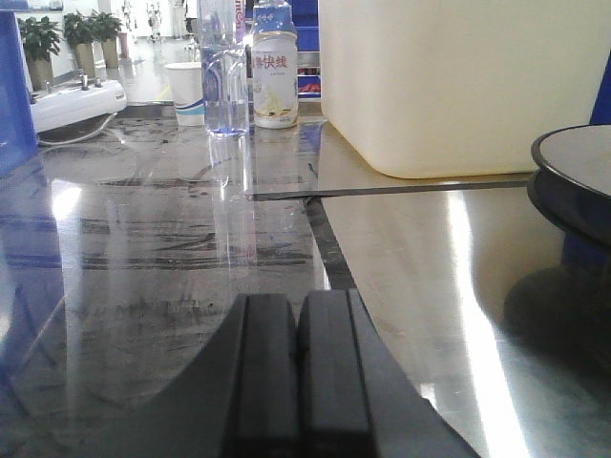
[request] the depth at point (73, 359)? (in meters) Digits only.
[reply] 0.237
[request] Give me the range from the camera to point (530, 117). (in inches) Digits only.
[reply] 17.4
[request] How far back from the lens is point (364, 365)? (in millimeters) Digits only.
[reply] 84
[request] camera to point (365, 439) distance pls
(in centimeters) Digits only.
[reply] 7.1
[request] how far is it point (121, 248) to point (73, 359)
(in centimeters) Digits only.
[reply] 12.3
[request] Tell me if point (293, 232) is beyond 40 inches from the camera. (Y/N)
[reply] N.
